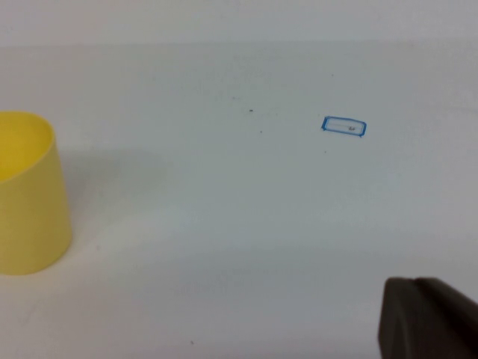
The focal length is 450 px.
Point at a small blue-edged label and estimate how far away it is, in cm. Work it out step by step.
Location: (343, 127)
Edges: (322, 121), (365, 129)
Size in pixels = √((365 - 322)² + (129 - 121)²) = 44 px
Physical size ≈ 3.7 cm
Distance = focal length · physical size / size in pixels = 450 · 3.7 / 44 = 37.8 cm
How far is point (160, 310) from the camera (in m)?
0.262
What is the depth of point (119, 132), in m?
0.395
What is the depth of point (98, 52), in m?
0.513
